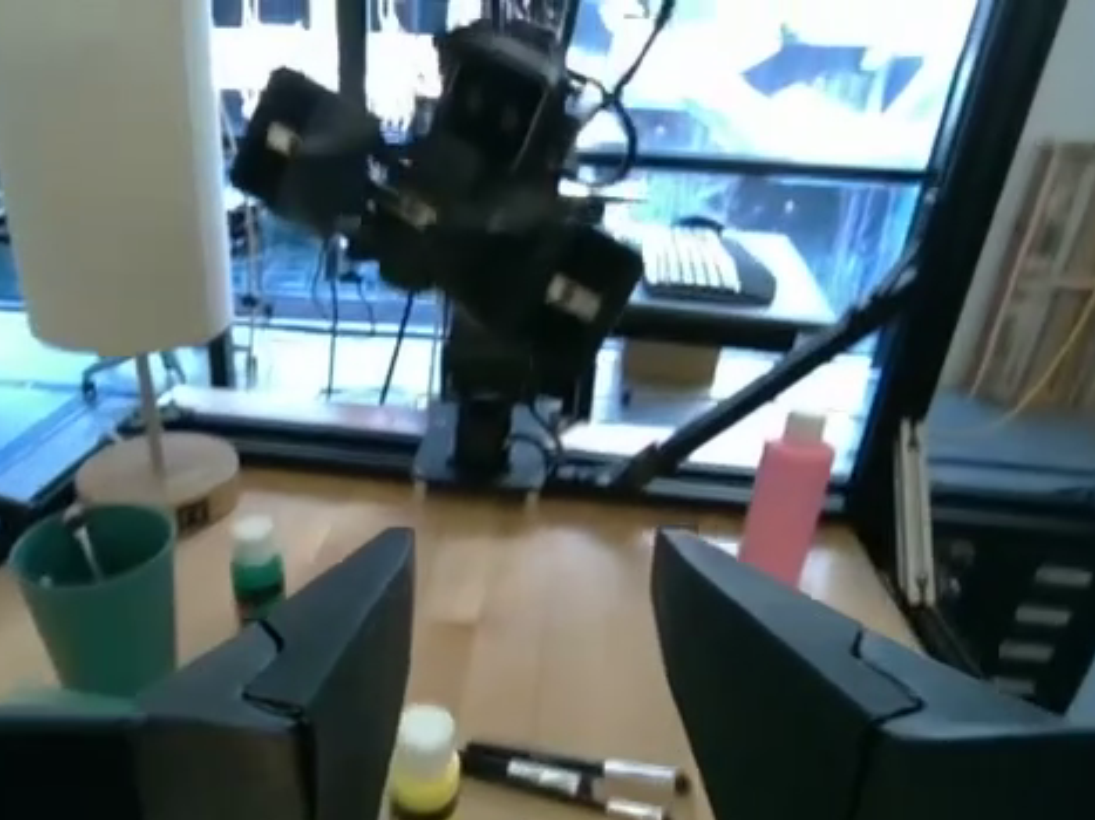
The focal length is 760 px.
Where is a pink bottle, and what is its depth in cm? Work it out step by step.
Location: (796, 465)
Opposite edges: (753, 487), (821, 504)
Size in pixels = √((821 − 753)² + (504 − 487)²) = 70 px
Actual size ≈ 4.8 cm
Distance from the camera = focal length × actual size ÷ size in pixels = 760 × 4.8 ÷ 70 = 52.1 cm
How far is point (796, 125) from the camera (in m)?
3.097
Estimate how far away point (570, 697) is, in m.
0.500
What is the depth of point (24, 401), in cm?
282.9
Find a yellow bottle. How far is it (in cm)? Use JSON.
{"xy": [425, 760], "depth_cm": 34.2}
